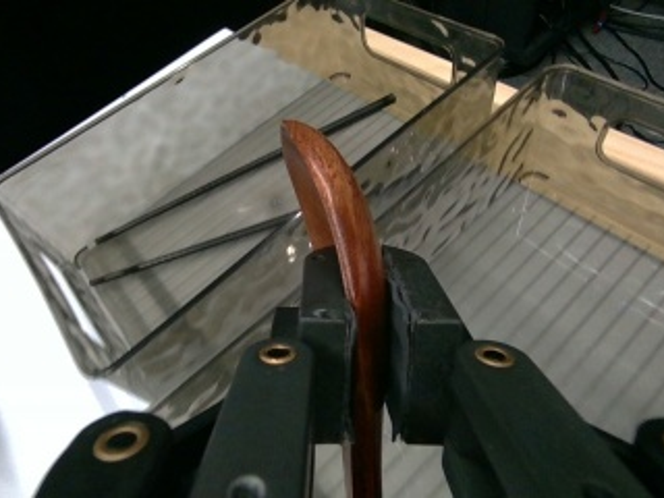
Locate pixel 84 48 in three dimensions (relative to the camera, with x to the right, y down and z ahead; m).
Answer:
(-0.327, -0.264, 0.578)

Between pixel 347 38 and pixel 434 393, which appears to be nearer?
pixel 434 393

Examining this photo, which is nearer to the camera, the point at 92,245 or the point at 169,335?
the point at 169,335

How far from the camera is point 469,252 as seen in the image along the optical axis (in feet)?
0.854

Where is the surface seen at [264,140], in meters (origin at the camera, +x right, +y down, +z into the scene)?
(-0.052, -0.084, 0.345)

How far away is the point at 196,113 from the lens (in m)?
0.313

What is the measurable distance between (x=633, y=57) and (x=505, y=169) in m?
1.399

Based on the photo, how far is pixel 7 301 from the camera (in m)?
0.303

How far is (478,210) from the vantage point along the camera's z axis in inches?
10.53

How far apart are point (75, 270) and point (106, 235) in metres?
0.034

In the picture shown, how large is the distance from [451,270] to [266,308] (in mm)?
107

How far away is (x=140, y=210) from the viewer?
0.325 metres

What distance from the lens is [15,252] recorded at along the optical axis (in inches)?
12.91

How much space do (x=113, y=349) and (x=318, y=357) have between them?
195mm

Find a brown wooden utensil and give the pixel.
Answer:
(333,208)

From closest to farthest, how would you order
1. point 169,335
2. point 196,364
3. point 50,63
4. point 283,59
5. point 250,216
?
point 169,335
point 196,364
point 250,216
point 283,59
point 50,63

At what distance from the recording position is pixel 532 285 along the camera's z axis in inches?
9.53

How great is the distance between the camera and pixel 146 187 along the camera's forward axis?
12.56 inches
